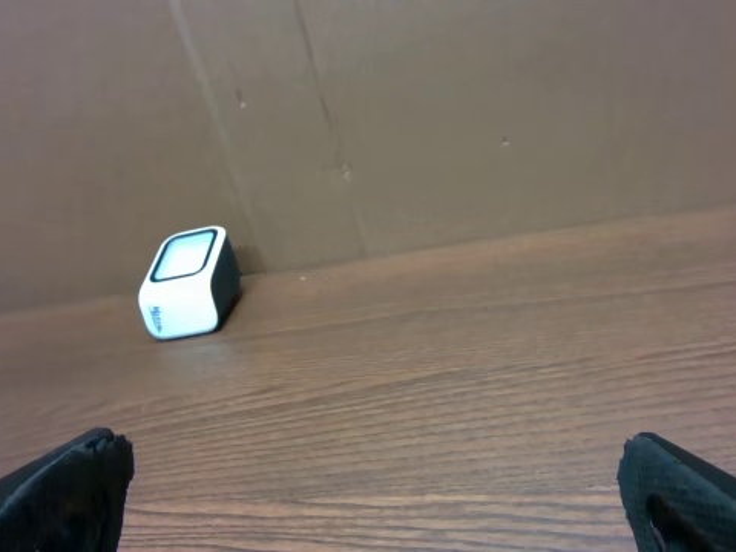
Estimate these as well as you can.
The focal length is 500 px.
Q: How far does the camera sit from the spot at 324,282?
a) 622 millimetres b) 1037 millimetres
A: a
Q: How far does the camera sit from the spot at 0,175?
a) 1521 millimetres b) 3188 millimetres c) 725 millimetres
A: c
Q: How far does the camera sit from the spot at 450,436?
a) 186 millimetres b) 344 millimetres
A: b
Q: How far does the camera sit from the spot at 227,31?
a) 563 millimetres b) 349 millimetres
A: a
Q: How far does the camera sit from the spot at 307,431?
a) 661 millimetres b) 386 millimetres c) 1134 millimetres
A: b
Q: How far does the camera sit from the spot at 206,299?
a) 1121 millimetres b) 791 millimetres c) 558 millimetres d) 393 millimetres
A: c
